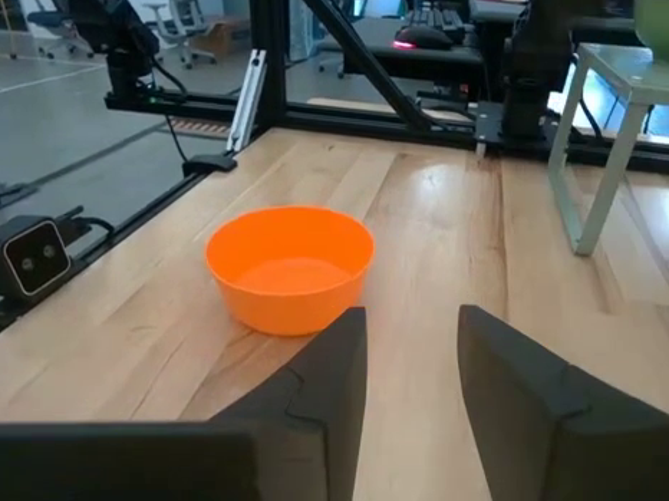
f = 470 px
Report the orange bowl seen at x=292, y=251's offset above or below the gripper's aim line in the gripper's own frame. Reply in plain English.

The gripper should go 86 mm down.

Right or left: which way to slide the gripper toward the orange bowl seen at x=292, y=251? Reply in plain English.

Going by the photo, left.

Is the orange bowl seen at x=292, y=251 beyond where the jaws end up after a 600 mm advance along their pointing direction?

nope

